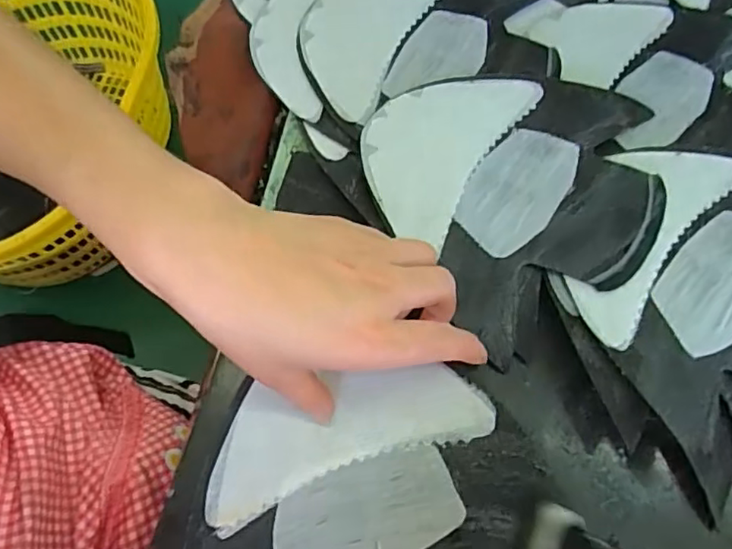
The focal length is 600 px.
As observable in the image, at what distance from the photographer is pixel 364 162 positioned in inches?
14.10

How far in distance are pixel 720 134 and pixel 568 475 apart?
0.793 ft

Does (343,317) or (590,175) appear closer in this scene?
(343,317)

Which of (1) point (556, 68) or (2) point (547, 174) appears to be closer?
(2) point (547, 174)

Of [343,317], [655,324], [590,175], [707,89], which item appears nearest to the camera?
[343,317]

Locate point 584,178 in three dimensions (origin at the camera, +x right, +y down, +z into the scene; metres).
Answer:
(0.134, -0.059, 0.355)

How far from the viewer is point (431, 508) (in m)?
0.310

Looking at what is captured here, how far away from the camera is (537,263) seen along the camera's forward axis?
0.334 m

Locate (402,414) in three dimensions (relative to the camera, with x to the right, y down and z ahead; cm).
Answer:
(2.0, 7.4, 32.4)

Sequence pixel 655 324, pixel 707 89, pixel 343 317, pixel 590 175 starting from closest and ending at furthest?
pixel 343 317 < pixel 655 324 < pixel 590 175 < pixel 707 89

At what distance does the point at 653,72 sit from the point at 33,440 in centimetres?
46.5

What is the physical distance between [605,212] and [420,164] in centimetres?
11.3

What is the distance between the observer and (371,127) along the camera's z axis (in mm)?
370

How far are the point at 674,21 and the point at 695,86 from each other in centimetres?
5.9

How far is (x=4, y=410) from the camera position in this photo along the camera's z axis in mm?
381

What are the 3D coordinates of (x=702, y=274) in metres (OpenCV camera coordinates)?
(0.188, 0.000, 0.324)

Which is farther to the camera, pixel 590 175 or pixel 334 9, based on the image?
pixel 334 9

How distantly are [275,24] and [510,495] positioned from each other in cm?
34.9

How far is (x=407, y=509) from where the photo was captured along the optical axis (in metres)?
0.310

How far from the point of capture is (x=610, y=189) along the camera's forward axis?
13.75 inches

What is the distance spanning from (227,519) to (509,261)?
200 mm

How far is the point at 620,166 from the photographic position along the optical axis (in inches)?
13.99

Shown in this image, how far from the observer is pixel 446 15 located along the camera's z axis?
0.414m
